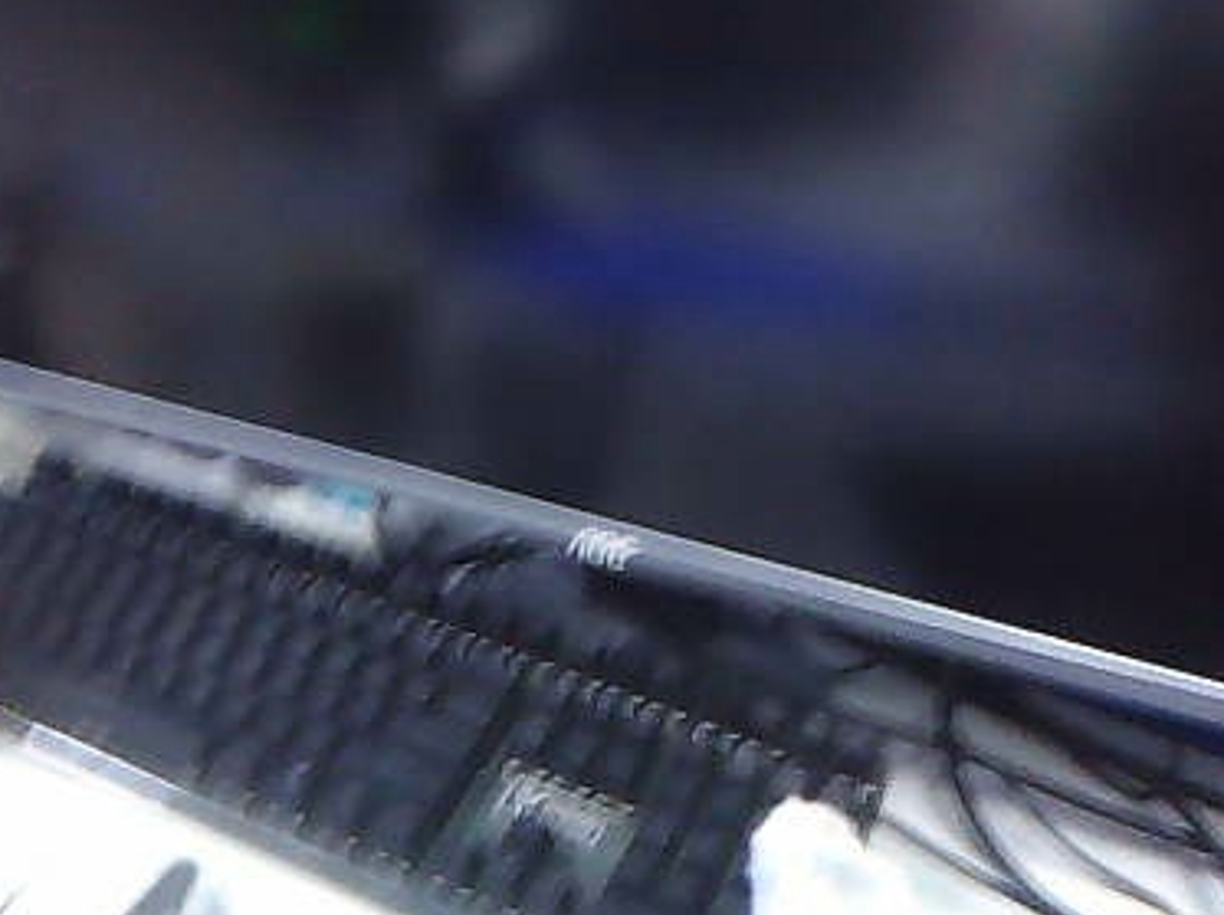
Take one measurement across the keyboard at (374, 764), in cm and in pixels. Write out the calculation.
Actual size ~ 12.7 cm
Endpoints: (329, 872), (447, 594)
Apparent size = sqrt((447 - 329)**2 + (872 - 594)**2) = 302 px
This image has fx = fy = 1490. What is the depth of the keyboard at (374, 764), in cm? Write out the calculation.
Depth = focal length * actual size / apparent size = 1490 * 12.7 / 302 = 62.7 cm
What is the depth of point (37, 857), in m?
0.586
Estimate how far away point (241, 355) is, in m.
0.575
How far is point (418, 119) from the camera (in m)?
0.501
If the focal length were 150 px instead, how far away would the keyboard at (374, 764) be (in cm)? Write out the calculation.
Depth = focal length * actual size / apparent size = 150 * 12.7 / 302 = 6.3 cm
